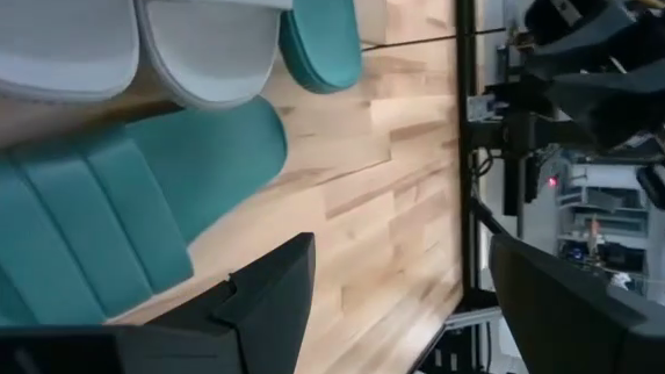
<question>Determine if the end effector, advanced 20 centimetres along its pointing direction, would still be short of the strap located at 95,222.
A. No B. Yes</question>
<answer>A.</answer>
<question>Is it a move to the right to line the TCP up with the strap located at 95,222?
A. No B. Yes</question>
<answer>A.</answer>
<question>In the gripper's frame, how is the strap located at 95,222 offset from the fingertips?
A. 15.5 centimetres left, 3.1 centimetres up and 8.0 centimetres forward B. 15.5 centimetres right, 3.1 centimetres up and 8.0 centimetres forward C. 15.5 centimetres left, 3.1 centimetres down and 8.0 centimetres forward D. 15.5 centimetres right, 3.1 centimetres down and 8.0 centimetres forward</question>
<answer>C.</answer>
